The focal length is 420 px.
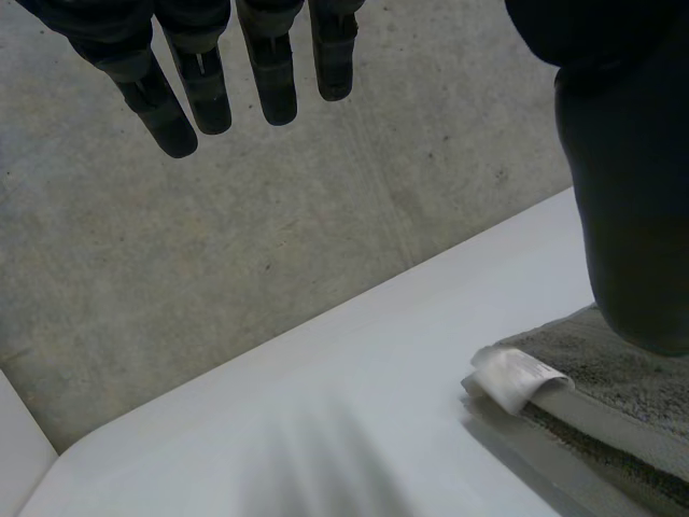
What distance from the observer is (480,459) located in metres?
0.26

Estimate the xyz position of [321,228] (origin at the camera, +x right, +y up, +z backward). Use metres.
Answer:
(-0.037, 0.051, -0.644)

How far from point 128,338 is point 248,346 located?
164 millimetres

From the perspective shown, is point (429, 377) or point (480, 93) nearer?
point (429, 377)

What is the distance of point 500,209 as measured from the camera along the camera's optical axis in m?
0.73

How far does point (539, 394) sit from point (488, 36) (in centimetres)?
65.0

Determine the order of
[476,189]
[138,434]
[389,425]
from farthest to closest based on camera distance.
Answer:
[476,189] > [138,434] > [389,425]

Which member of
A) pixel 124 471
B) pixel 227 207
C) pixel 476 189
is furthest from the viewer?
pixel 476 189

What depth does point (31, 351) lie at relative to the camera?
0.55 meters

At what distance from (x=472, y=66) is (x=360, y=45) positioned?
193 millimetres

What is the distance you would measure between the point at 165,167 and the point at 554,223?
0.56 meters

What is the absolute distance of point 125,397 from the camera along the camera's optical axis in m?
0.59

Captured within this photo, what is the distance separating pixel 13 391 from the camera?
1.761ft

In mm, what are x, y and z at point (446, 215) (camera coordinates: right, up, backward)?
(167, 77, -701)

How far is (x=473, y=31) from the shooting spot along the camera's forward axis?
68.0cm

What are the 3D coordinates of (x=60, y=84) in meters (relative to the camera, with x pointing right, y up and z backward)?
(-0.361, 0.225, -0.530)

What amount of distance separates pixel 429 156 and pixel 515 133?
0.556 feet

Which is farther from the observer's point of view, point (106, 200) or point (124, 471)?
point (106, 200)

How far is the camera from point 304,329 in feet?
2.04

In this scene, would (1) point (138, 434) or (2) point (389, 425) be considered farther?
(1) point (138, 434)

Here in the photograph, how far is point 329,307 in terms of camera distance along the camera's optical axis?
65.8cm

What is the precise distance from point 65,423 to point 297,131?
52.0cm

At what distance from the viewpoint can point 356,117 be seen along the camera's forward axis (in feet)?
2.11
